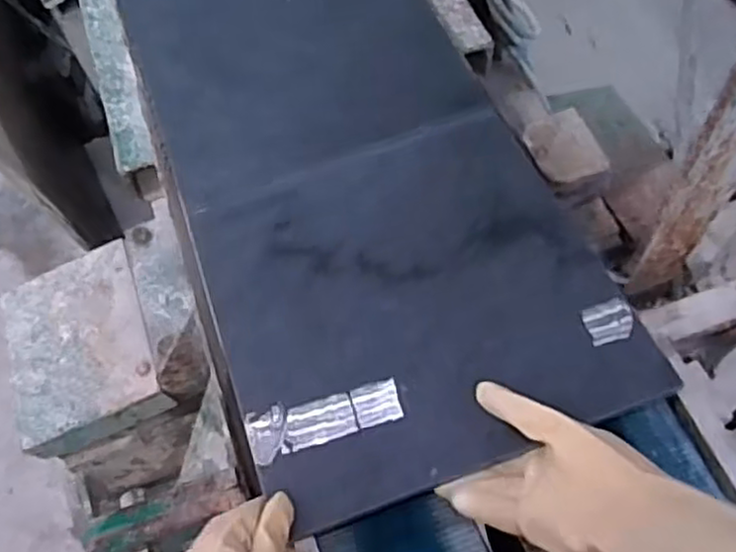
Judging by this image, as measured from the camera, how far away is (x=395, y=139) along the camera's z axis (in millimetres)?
648

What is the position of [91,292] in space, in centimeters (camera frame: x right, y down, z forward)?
(-41.9, 2.5, 105.8)

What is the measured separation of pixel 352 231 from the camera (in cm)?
59.8

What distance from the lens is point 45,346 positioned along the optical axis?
3.393 ft

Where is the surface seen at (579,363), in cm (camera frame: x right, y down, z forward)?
(15.0, 6.2, 52.1)

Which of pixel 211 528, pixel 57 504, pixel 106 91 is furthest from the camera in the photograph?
pixel 57 504

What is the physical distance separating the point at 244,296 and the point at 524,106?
1.504ft

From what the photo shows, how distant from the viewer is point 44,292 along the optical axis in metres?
1.08

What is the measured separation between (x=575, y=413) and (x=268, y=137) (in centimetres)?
36.8

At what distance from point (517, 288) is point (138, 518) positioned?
35.9 centimetres

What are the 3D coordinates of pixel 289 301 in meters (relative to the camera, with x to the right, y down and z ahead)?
(-0.064, 0.020, 0.575)

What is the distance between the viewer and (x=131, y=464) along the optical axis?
113.3 centimetres

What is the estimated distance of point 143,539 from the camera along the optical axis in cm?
58.4

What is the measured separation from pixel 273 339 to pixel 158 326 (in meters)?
0.50

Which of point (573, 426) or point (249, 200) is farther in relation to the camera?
point (249, 200)

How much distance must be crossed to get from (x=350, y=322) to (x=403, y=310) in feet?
0.14

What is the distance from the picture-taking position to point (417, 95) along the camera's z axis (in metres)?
0.67

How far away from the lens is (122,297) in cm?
105.1

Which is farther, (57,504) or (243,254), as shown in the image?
(57,504)

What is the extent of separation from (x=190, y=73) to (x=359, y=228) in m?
0.27

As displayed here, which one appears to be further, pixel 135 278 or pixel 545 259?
pixel 135 278

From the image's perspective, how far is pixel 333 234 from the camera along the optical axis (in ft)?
1.97

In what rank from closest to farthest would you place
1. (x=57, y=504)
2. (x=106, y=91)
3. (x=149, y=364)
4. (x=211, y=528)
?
1. (x=211, y=528)
2. (x=106, y=91)
3. (x=149, y=364)
4. (x=57, y=504)
